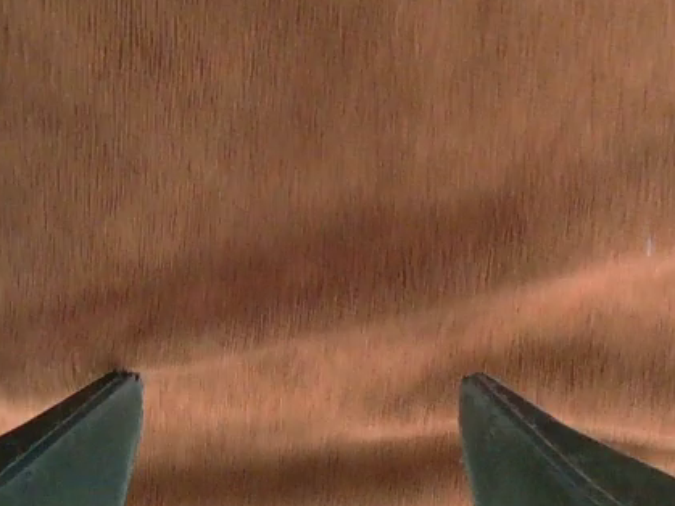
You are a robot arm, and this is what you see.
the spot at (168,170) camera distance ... 129 mm
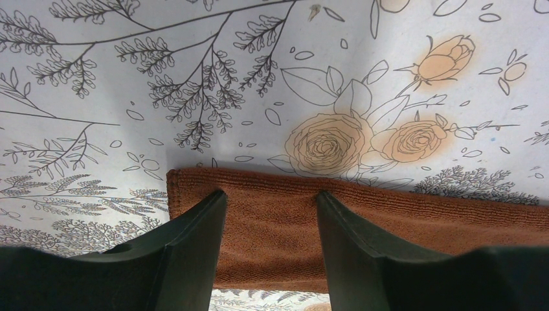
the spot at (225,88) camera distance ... 106 mm
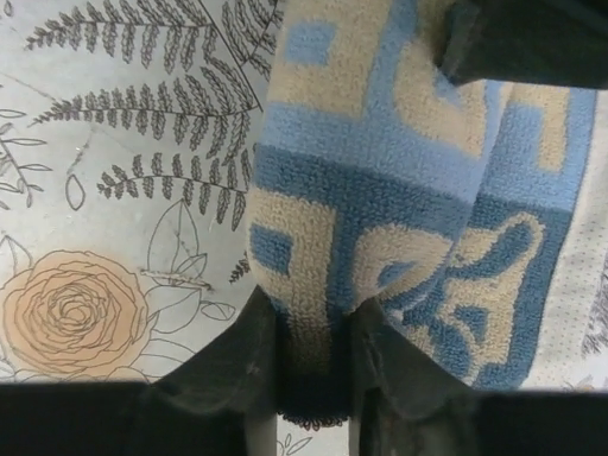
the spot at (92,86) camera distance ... 133 mm
